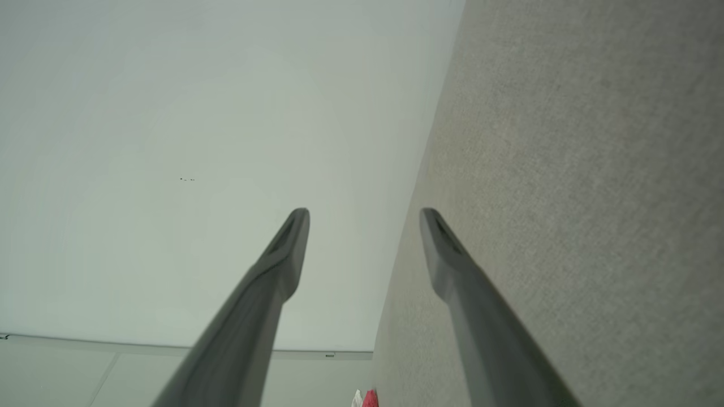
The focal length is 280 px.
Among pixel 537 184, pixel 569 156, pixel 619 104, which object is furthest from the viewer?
pixel 537 184

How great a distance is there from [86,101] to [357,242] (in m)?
0.708

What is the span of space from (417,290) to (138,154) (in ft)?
2.266

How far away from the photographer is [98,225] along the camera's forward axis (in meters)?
0.728

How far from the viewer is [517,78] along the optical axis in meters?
0.212

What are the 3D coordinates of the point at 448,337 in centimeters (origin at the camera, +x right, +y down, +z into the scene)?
(9.1, 14.4, 28.8)

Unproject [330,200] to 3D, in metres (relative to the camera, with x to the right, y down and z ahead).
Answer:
(-0.080, -0.002, 0.720)

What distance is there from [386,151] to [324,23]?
0.944 feet

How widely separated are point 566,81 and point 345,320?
980mm

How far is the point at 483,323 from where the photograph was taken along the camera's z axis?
65 mm

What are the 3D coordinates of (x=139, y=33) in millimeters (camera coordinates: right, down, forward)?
(-427, -322, 509)

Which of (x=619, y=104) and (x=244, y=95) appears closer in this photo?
(x=619, y=104)

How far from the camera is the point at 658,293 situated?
0.369ft

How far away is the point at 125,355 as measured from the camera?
83.6 centimetres

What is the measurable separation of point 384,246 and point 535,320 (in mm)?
637

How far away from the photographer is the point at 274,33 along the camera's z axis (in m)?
0.521

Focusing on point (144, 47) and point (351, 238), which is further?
point (351, 238)

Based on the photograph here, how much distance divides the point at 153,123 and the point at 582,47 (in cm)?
74.3

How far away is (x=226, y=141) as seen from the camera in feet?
2.063

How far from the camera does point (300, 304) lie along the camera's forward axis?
3.069 ft

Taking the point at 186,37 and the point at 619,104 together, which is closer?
the point at 619,104

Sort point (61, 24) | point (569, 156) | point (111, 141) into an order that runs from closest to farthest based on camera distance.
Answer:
point (569, 156)
point (61, 24)
point (111, 141)

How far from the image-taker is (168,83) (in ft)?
1.833
